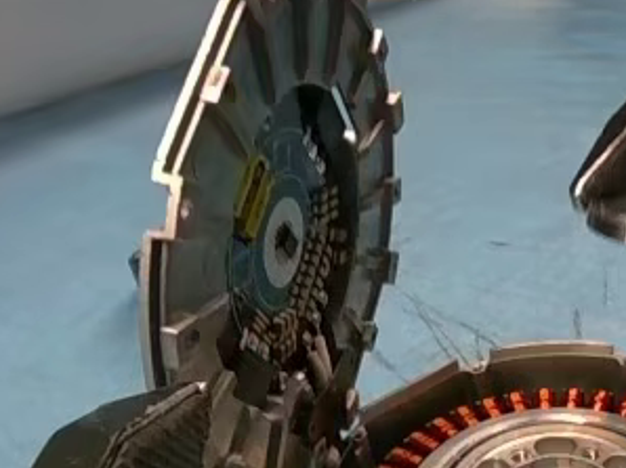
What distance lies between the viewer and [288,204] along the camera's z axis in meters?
0.141

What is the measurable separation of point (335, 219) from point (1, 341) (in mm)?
190

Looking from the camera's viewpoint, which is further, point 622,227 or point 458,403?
point 458,403

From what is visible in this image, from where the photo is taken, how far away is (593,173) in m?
0.143

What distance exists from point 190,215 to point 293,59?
3.5 centimetres

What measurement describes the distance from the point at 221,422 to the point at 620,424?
8.3 centimetres

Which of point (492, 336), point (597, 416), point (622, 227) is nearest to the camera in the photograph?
point (622, 227)

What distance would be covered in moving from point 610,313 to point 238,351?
160 mm

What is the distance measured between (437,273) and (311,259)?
0.147 meters

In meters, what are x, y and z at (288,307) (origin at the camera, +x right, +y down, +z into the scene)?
(-0.004, 0.013, 0.145)

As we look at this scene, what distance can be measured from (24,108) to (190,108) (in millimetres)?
561

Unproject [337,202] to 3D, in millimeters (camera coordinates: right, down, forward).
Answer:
(5, -6, 161)

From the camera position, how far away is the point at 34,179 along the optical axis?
481mm

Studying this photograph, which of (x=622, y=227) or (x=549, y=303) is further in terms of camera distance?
(x=549, y=303)

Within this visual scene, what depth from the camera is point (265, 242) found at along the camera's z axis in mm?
132

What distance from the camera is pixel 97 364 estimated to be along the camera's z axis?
0.278 m

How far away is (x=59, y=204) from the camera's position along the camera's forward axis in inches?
17.19

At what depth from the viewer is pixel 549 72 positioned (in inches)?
20.79

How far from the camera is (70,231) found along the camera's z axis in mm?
399

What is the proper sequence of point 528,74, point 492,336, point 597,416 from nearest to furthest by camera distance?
point 597,416 → point 492,336 → point 528,74

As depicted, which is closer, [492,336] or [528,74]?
[492,336]

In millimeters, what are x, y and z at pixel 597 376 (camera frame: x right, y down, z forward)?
(63, 31, 177)

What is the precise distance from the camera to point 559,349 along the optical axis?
7.07 inches
